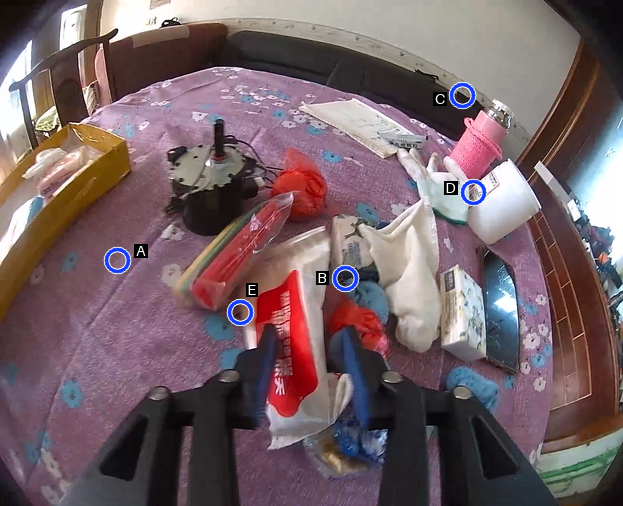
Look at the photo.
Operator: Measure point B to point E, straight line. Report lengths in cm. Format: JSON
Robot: {"value_cm": 8}
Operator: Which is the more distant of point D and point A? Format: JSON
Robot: {"value": "point D"}
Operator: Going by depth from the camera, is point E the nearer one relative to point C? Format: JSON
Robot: {"value": true}
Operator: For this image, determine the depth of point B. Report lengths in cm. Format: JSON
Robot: {"value_cm": 17}
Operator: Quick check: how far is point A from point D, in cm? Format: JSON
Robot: {"value_cm": 41}
